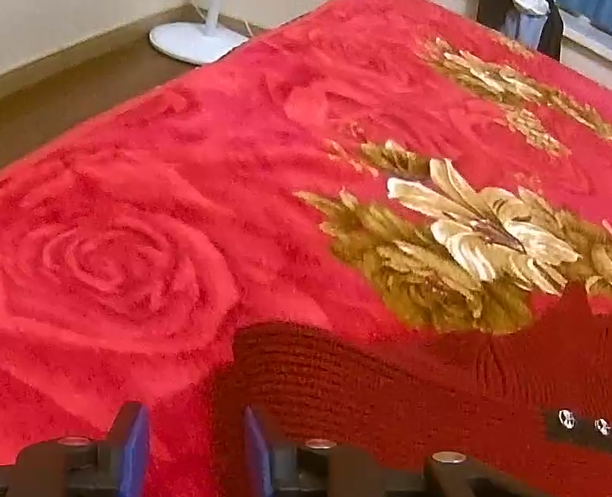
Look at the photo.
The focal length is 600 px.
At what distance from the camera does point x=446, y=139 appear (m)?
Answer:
0.701 m
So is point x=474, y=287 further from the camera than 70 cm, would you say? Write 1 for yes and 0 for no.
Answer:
0
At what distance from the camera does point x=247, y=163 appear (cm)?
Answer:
49.4 cm
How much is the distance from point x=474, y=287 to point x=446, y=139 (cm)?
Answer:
28.6 cm
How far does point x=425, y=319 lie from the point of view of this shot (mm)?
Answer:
409 mm
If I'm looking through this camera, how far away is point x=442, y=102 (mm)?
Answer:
806 mm
